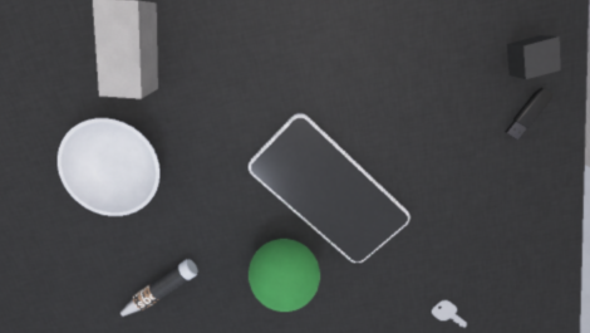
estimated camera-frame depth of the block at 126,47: 12.4 in
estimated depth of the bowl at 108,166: 15.5 in
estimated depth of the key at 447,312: 18.2 in
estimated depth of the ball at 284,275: 14.6 in
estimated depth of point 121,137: 15.2 in
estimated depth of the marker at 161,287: 16.6 in
